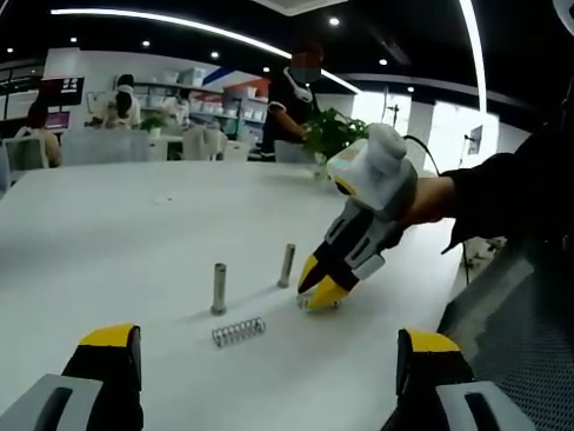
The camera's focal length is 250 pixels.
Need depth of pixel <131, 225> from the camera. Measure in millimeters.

398mm

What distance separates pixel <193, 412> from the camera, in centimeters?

12.9cm

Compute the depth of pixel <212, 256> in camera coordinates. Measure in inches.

14.1in

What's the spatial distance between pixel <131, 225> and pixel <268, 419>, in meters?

0.401m

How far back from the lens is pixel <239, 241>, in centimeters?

42.1cm

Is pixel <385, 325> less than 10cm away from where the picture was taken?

nope

